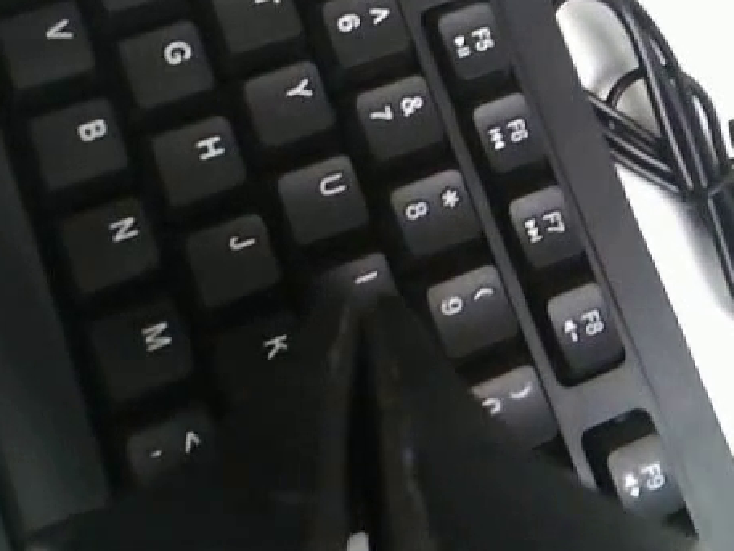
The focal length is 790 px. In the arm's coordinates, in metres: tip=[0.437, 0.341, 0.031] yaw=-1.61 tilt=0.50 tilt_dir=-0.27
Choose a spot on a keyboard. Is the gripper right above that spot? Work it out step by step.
Keyboard: at (179, 76)
Where the gripper would land: (340, 377)
Gap right in the image ≈ -0.031 m
Gap up in the image ≈ 0.054 m
Image right, in the arm's axes = (cos(yaw), sin(yaw)) = (cos(-1.61), sin(-1.61)) = (-0.039, -0.999)
Image up, in the arm's axes = (-sin(yaw), cos(yaw)) = (0.999, -0.039)
Move = gap right × image right + gap up × image up = -0.031 × (-0.039, -0.999) + 0.054 × (0.999, -0.039) = (0.055, 0.029) m
Goal = tip + move = (0.437, 0.341) + (0.055, 0.029) = (0.492, 0.370) m
Distance to move = √(0.055² + 0.029²) = 0.062 m
Lined up (within 0.02 m)? 0.062 ≥ 0.02, so no
